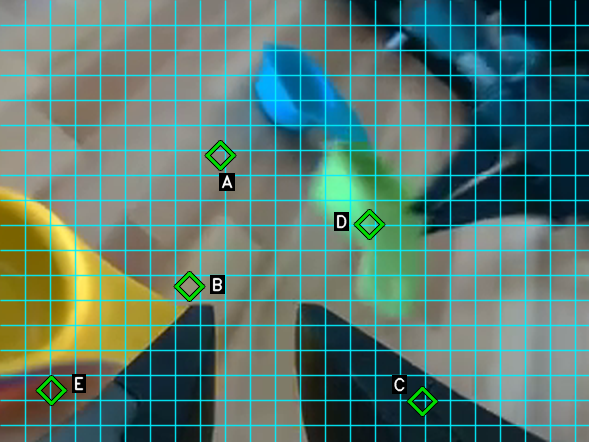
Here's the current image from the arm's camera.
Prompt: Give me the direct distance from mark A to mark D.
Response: 5.1 in

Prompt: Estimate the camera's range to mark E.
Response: 10.1 in

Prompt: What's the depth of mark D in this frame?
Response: 12.2 in

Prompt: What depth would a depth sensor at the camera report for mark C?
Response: 2.9 in

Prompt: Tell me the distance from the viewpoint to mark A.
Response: 15.6 in

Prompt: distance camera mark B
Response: 13.0 in

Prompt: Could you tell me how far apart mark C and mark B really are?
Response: 10.5 in

